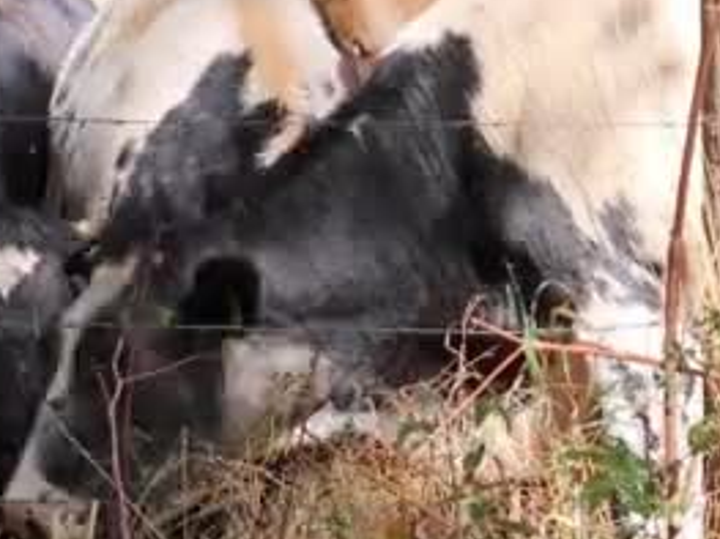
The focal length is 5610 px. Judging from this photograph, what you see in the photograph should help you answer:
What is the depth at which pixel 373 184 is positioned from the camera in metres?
14.3

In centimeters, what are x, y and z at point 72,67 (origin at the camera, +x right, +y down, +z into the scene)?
(-101, -71, 1974)

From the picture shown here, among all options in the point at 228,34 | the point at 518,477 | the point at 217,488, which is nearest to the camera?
the point at 518,477

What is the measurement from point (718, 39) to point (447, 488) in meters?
1.18

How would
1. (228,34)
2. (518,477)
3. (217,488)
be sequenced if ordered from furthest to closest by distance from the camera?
1. (228,34)
2. (217,488)
3. (518,477)

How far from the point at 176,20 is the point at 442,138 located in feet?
15.8

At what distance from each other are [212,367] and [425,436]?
222 centimetres

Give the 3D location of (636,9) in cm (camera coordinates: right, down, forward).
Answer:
(68, -64, 1387)

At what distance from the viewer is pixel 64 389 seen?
14615mm

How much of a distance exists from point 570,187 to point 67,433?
1.54m

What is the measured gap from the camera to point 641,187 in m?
13.6

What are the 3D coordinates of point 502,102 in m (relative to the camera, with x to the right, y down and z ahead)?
(0.36, -0.42, 14.02)

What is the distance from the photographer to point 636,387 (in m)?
12.4

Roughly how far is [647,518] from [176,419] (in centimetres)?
410

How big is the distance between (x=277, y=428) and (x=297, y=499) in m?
1.59

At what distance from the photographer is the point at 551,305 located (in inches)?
543

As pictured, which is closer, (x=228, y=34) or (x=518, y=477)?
(x=518, y=477)

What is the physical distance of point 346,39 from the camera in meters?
18.9

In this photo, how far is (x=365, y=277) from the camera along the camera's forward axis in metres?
14.3

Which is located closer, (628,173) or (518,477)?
(518,477)

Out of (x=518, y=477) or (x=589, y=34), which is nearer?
(x=518, y=477)

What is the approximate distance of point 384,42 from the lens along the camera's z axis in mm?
19029

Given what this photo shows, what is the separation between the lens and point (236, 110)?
57.9 ft
